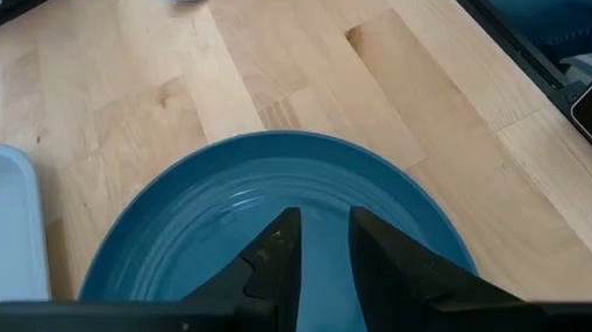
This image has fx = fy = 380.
Please tell me the depth of the plate near column 197, row 202 as seen from the camera. (Unit: cm) A rough figure will do. Number only.
=> 27
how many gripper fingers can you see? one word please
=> two
Find the real distance, not the image one, between the plate near column 197, row 202 and the spot at pixel column 399, row 297. (Unit: cm) A rough figure will do. Number only.
=> 23
Need depth of the spot at pixel column 291, row 298 from the camera. (Unit: cm) A rough figure will do. Number only.
=> 8
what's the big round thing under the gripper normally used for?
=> serving or eating food
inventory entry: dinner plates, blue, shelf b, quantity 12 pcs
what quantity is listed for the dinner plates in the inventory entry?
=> 12 pcs
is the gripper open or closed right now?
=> partly open
